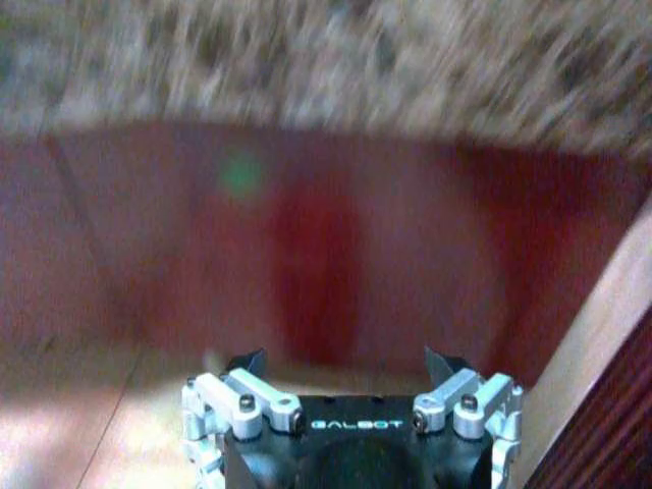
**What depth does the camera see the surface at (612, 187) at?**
It's about 0.39 meters away.

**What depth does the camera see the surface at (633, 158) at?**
It's about 0.37 meters away.

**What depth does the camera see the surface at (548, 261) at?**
It's about 0.46 meters away.

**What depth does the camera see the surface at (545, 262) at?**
It's about 0.46 meters away.

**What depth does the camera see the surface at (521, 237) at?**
It's about 0.45 meters away.

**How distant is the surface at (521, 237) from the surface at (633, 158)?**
Looks like 0.13 meters.

